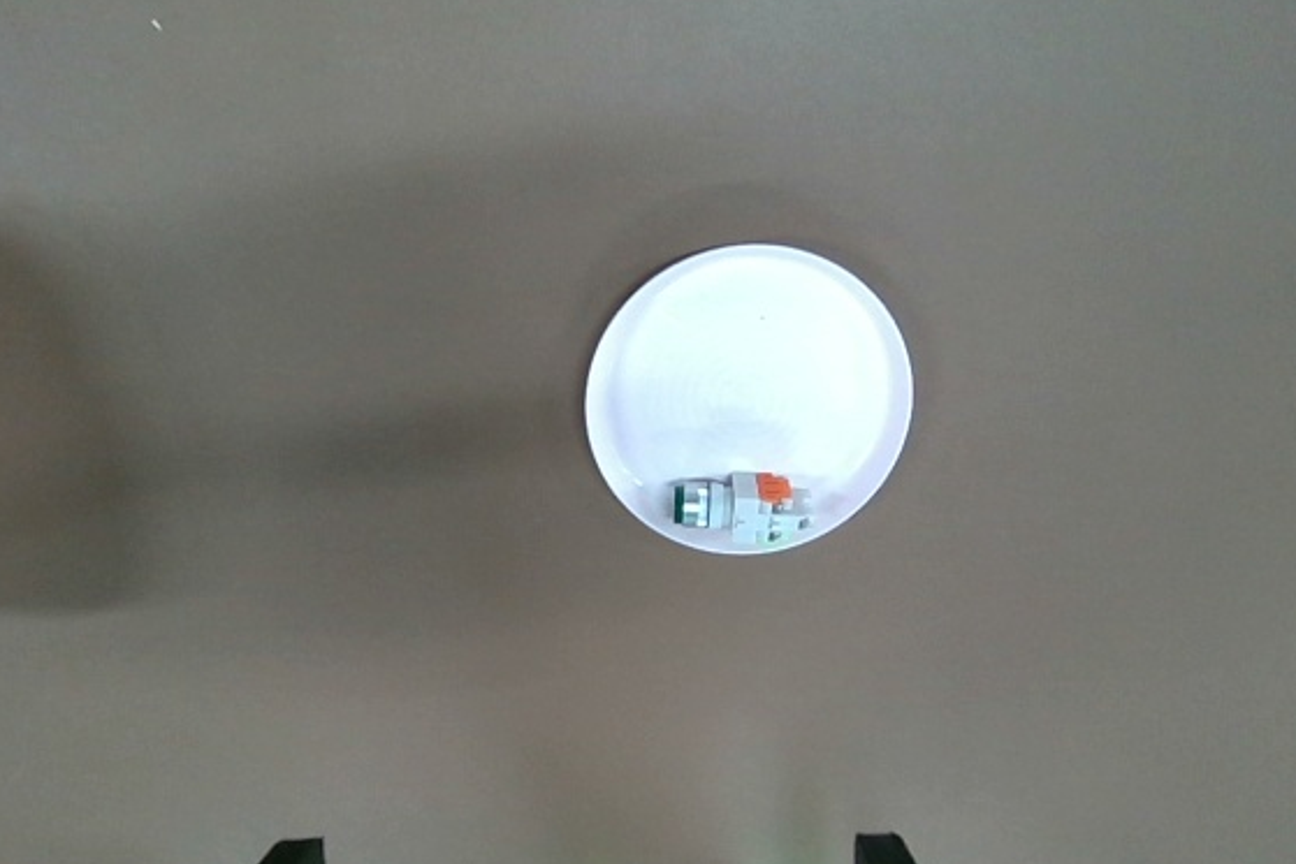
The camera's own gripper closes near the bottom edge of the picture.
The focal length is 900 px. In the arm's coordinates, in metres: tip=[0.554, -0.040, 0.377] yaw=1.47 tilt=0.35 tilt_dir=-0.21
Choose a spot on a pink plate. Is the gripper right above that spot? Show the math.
Pink plate: pixel (759, 350)
Going straight down, the gripper lands at: (647, 331)
Gap right in the image ≈ 0.064 m
Gap up in the image ≈ -0.013 m
Image right, in the arm's axes = (cos(yaw), sin(yaw)) = (cos(1.47), sin(1.47)) = (0.101, 0.995)
Image up, in the arm's axes = (-sin(yaw), cos(yaw)) = (-0.995, 0.101)
Move = gap right * image right + gap up * image up = 0.064 * (0.101, 0.995) + (-0.013) * (-0.995, 0.101) = (0.019, 0.062) m
Target = tip + move = (0.554, -0.040) + (0.019, 0.062) = (0.573, 0.022) m
Length of the move = sqrt(0.019^2 + 0.062^2) = 0.065 m
Lined up (within 0.02 m)? 0.065 >= 0.02, so no
